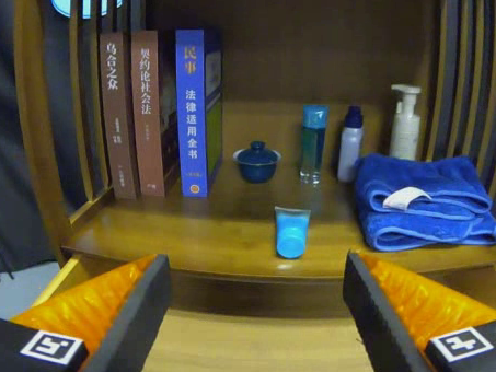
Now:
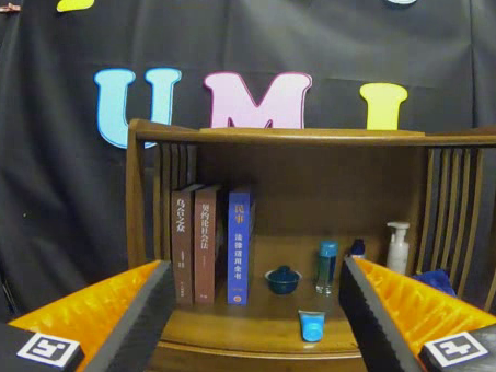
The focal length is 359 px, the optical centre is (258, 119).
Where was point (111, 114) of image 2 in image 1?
out of view
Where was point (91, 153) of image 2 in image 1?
[45, 35]
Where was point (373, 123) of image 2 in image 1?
out of view
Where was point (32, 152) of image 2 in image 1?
out of view
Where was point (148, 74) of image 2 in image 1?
out of view
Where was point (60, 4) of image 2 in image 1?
out of view
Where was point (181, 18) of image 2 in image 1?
out of view
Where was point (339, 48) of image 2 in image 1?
out of view
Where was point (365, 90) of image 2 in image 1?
out of view
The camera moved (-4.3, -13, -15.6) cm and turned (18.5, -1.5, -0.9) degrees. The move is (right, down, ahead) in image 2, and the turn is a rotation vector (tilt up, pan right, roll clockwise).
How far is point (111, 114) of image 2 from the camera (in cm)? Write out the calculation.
Same point in image 1: out of view, so can't triangulate
Depth ~ 118.7 cm
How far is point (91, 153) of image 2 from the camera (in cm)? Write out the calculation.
Same point in image 1: (45, 35)
Lens distortion: too large to triangulate
Depth ~ 117.2 cm
